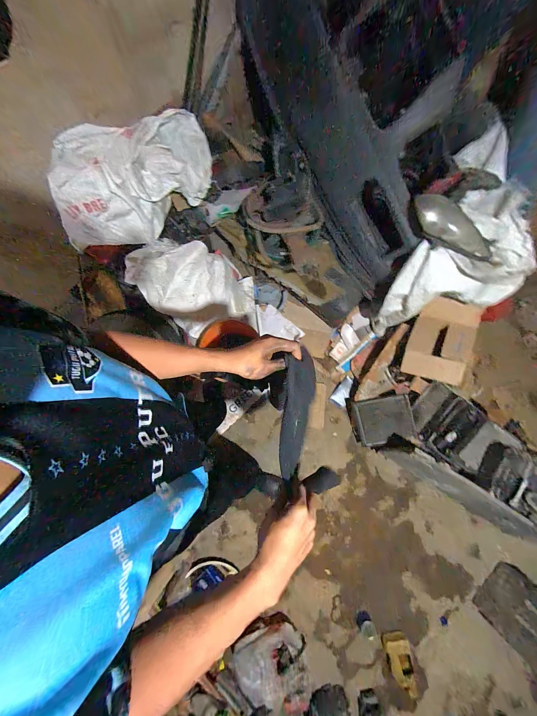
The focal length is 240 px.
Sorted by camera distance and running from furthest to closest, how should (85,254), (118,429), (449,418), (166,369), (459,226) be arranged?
(449,418) > (85,254) > (459,226) > (166,369) > (118,429)

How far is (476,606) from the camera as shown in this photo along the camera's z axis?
3.999 feet

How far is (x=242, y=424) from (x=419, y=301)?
1.091 m

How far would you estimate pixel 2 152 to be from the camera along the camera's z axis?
0.807 meters

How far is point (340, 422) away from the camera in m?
1.431

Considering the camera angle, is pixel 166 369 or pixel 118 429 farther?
pixel 166 369

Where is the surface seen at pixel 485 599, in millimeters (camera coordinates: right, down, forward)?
(1104, 1230, 1234)

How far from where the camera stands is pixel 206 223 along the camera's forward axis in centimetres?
125.1

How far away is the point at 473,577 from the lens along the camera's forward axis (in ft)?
4.067

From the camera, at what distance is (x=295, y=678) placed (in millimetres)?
1085

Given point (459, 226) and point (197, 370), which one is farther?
point (459, 226)

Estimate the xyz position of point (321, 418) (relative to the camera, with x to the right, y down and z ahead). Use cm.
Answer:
(32.2, 36.6, 146.9)

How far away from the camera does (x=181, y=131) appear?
926 mm

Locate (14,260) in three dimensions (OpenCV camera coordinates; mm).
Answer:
(-1033, -396, 986)

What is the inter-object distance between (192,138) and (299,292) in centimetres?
81.8

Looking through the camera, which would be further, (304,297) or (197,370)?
(304,297)

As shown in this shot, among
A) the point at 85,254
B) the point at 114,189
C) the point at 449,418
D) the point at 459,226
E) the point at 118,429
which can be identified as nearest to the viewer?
the point at 118,429

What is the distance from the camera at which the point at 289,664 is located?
1.080 metres

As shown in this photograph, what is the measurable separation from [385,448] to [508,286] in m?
0.901

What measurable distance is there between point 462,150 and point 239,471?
1715 millimetres

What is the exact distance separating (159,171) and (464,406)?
1.665 m

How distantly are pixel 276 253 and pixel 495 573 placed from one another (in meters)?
2.009

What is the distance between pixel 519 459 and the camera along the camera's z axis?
1002 millimetres
